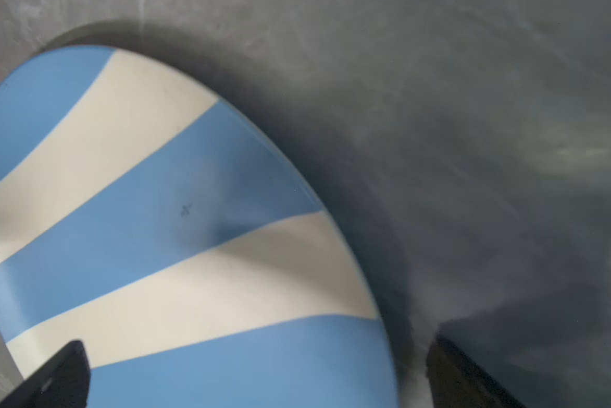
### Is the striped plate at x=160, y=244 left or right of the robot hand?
Left

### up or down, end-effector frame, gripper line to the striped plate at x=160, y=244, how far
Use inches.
Up: 0.2 inches

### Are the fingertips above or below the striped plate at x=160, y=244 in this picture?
Below

